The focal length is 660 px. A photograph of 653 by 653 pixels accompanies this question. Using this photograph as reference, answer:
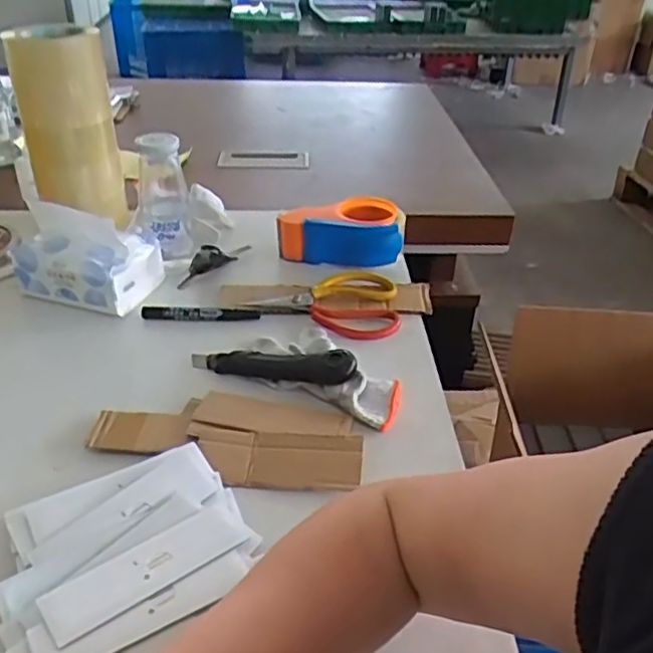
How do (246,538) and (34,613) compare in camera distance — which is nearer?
(34,613)

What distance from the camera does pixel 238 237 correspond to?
0.892m

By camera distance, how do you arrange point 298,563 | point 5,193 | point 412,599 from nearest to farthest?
point 298,563 → point 412,599 → point 5,193

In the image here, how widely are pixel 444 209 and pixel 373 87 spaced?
1.730 ft

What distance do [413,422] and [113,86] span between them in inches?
45.16

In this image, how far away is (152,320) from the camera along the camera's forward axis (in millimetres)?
727

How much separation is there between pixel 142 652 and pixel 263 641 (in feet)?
0.430

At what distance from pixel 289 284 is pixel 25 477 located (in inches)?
14.52

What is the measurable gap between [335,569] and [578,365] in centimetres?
66.9

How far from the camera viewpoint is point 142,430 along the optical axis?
0.583 metres

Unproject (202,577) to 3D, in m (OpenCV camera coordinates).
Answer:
(-0.083, 0.167, 0.442)

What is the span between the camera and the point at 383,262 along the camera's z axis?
0.828 m

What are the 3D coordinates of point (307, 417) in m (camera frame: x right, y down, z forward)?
(-0.017, 0.081, 0.592)

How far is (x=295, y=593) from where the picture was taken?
0.329m

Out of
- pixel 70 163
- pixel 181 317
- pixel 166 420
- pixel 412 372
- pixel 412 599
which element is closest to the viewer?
pixel 412 599

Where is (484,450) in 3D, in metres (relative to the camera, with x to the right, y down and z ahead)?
(0.248, 0.195, 1.039)

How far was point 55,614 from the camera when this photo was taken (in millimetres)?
415

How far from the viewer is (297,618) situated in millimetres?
324

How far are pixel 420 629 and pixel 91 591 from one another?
216 millimetres

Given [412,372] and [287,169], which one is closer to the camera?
[412,372]

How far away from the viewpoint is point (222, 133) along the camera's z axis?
52.00 inches

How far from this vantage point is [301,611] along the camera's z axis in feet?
1.070

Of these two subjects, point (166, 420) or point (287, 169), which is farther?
point (287, 169)
